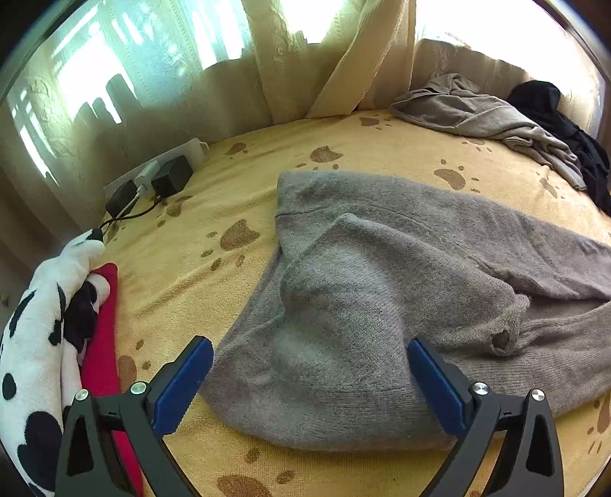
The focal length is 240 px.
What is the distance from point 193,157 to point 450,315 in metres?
0.397

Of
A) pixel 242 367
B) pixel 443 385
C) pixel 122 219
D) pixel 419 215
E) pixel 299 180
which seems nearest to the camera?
pixel 443 385

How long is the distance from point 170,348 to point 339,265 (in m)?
0.153

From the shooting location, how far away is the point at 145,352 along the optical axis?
0.167m

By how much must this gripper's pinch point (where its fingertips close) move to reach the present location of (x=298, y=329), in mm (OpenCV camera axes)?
(-6, 1, 7)

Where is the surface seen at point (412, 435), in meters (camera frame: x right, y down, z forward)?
(0.048, 0.077, 0.082)

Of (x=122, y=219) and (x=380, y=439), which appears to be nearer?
(x=380, y=439)

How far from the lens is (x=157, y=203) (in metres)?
0.277

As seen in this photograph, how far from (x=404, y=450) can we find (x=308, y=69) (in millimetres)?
472

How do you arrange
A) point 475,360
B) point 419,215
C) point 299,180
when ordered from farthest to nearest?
point 299,180, point 419,215, point 475,360

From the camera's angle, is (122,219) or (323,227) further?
(122,219)

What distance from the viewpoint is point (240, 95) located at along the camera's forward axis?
1.038 feet

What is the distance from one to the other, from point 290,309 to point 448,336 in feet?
0.315

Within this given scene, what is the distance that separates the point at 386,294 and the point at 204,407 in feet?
0.476

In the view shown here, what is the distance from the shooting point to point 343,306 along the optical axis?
12.2 centimetres

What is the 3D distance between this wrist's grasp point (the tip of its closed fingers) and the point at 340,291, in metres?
0.029

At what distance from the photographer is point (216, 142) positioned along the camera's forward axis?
1.240 feet

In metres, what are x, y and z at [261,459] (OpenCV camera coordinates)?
(-0.030, 0.120, 0.111)

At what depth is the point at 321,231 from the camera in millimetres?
184

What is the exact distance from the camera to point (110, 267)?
21.2cm

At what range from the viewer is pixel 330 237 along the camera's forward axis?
15.2cm

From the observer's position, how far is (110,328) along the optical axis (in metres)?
0.177

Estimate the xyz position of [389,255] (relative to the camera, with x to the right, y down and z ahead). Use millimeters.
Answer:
(49, -9, 136)

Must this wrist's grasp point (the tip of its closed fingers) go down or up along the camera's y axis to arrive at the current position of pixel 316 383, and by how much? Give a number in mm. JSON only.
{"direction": "down", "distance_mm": 22}

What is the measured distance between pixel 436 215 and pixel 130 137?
535 millimetres

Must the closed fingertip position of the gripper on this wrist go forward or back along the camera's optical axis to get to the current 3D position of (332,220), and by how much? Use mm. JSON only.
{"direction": "forward", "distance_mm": 53}

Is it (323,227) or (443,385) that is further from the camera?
(323,227)
